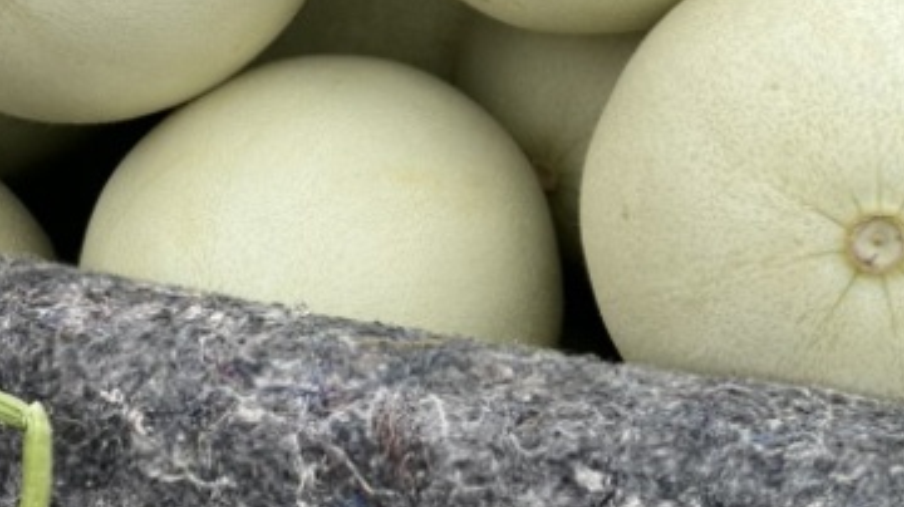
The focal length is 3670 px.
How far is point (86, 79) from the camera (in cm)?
113.9
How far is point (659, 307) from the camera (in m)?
1.028
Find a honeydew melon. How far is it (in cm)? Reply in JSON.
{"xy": [877, 186], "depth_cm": 99.8}
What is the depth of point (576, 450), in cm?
92.2
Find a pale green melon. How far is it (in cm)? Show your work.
Location: (340, 199)
Edges: (114, 169), (553, 232)
Apparent size = √((553 - 114)² + (232 - 169)²) = 443 px
Actual size ≈ 13.5 cm
Depth = focal length · actual size / apparent size = 3670 · 13.5 / 443 = 111.8 cm
